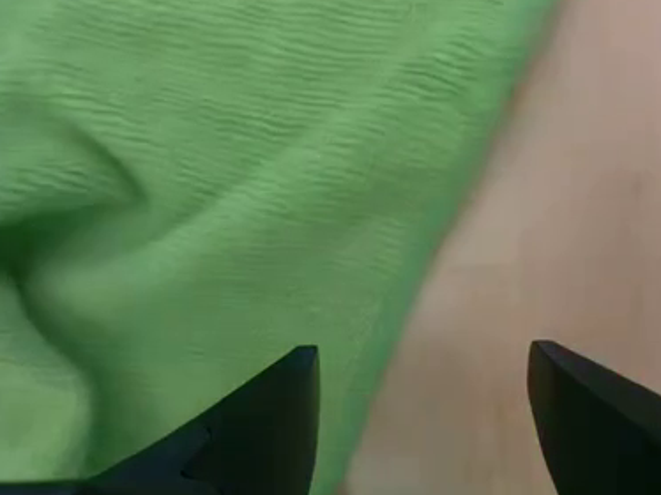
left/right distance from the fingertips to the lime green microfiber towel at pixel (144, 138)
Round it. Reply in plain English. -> 6 centimetres to the left.
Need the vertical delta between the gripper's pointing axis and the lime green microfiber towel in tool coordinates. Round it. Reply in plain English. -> Approximately 4 centimetres up.
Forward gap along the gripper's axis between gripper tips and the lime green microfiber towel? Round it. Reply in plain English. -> 4 centimetres.
